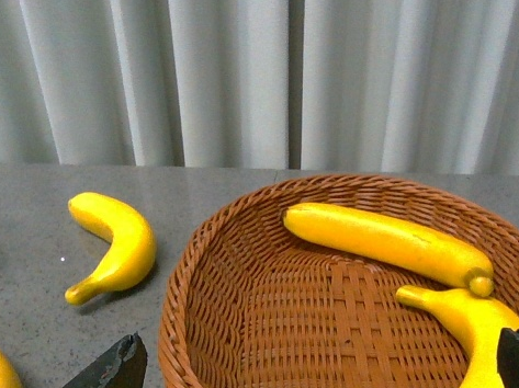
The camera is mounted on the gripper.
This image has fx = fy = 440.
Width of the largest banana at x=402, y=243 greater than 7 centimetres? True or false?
false
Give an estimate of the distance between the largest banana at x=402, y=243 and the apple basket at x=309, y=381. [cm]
14.7 centimetres
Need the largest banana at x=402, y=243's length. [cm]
17.9 centimetres
